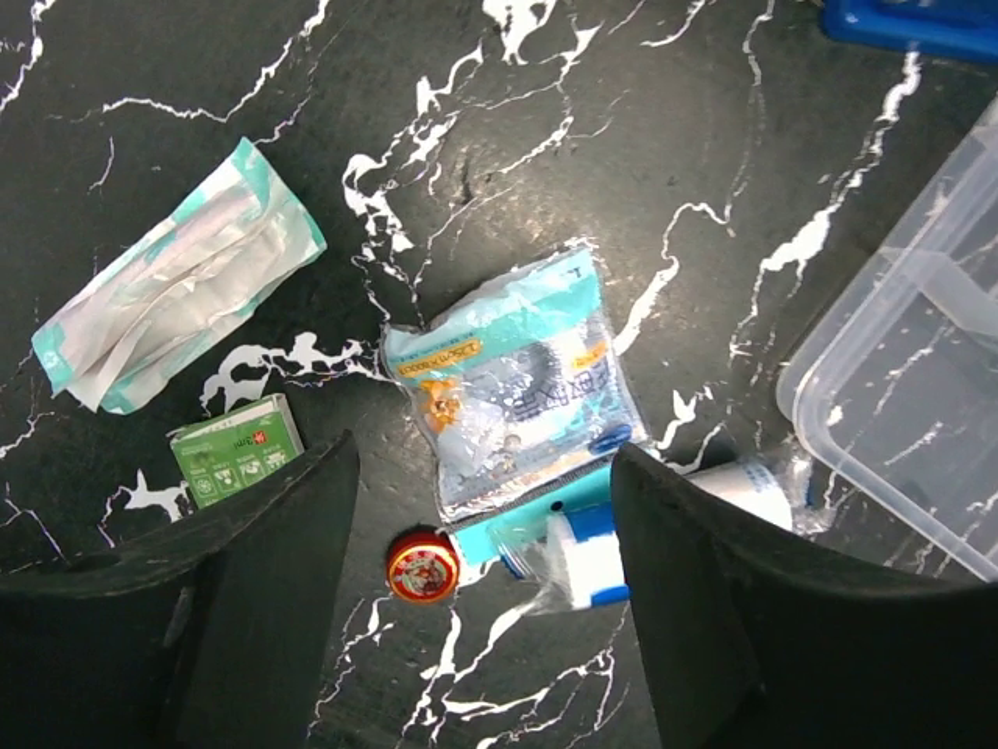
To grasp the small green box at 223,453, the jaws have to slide left.
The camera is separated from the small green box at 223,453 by 0.178 m.
